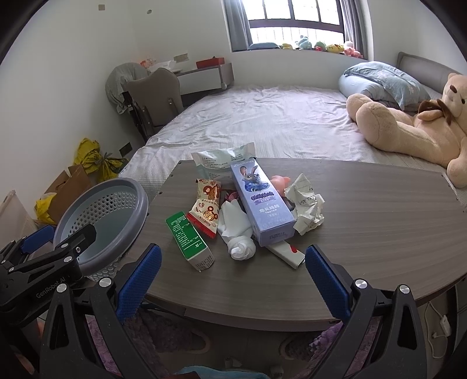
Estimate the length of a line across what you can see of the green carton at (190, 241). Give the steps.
Real size ≈ 3.1 cm
Endpoints: (179, 249), (200, 235)
Apparent size = sqrt((200 - 179)^2 + (249 - 235)^2) = 25 px
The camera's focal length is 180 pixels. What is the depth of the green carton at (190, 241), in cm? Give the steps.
Distance from the camera = focal length * real size / apparent size = 180 * 3.1 / 25 = 22.3 cm
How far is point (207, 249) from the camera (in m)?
0.20
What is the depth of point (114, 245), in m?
0.23
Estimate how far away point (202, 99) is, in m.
1.29
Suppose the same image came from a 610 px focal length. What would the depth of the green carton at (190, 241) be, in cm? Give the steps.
Distance from the camera = focal length * real size / apparent size = 610 * 3.1 / 25 = 75.6 cm
